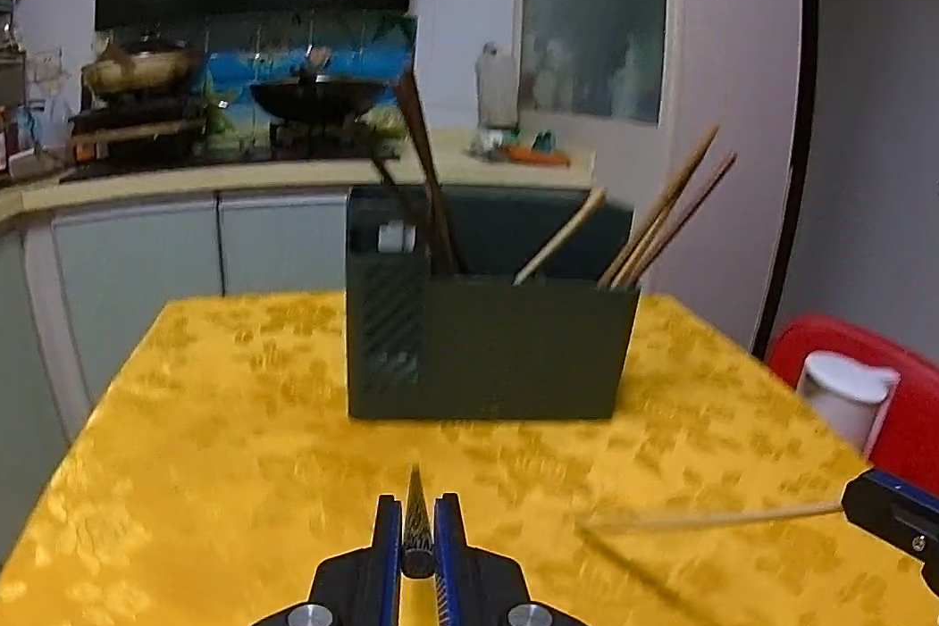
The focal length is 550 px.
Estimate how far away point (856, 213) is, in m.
1.546
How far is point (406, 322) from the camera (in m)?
0.374
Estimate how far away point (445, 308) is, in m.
0.369
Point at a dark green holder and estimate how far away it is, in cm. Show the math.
Pixel: (478, 345)
Endpoints: (492, 187), (492, 419)
Size in pixels = 419 - 187 = 232 px
Actual size ≈ 17.1 cm
Distance = focal length × actual size / size in pixels = 550 × 17.1 / 232 = 40.5 cm
